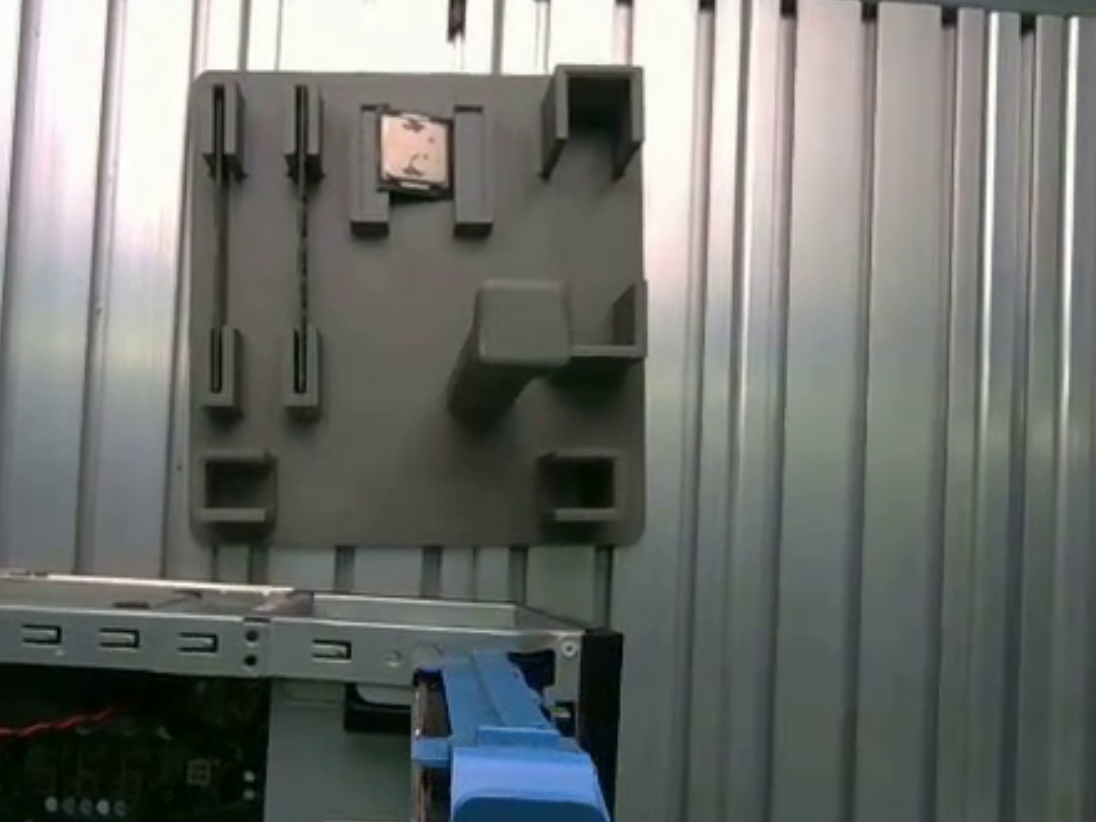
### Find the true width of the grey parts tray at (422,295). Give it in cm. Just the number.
19.8

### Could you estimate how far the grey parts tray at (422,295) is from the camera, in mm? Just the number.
447

